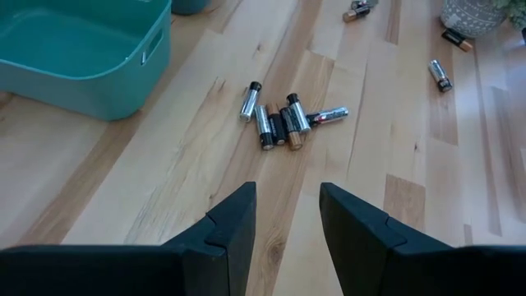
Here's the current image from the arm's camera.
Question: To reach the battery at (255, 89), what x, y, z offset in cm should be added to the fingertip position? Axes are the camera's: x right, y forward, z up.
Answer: (-2.2, 19.2, 8.9)

